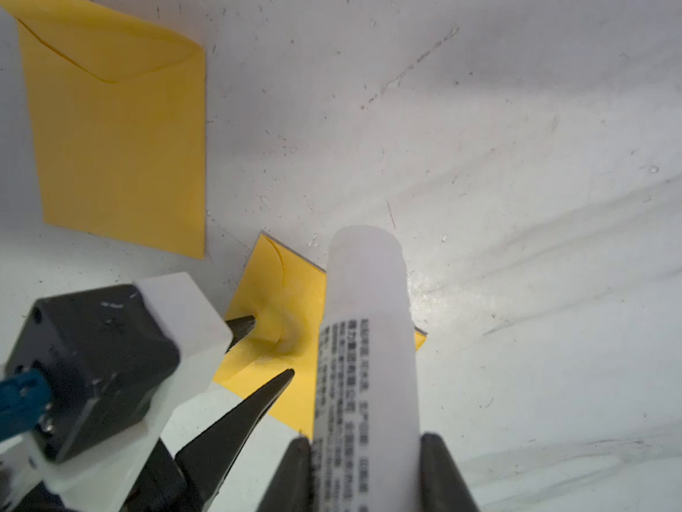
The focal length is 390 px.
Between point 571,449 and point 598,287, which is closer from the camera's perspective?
point 598,287

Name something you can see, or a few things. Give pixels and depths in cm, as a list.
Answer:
- glue stick (367, 346): 8.9 cm

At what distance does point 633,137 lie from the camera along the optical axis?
16.5 cm

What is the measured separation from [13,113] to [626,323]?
36.1 centimetres

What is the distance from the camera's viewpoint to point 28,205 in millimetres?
258

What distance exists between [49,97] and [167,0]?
9.3cm

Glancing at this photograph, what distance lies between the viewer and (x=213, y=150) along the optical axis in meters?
0.21

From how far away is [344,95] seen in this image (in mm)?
188

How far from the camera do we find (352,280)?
99mm

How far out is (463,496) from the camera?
0.07 meters

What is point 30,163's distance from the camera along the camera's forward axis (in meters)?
0.25

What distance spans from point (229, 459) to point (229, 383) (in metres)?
0.10

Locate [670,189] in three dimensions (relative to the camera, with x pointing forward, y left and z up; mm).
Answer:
(169, -153, 29)

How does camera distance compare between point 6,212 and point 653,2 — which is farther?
point 6,212

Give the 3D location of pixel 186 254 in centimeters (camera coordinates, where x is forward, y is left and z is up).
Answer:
(24.2, 9.3, 0.2)

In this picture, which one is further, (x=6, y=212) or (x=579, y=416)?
(x=6, y=212)

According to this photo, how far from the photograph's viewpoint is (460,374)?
22.9 centimetres

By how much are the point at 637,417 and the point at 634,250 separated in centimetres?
9.6
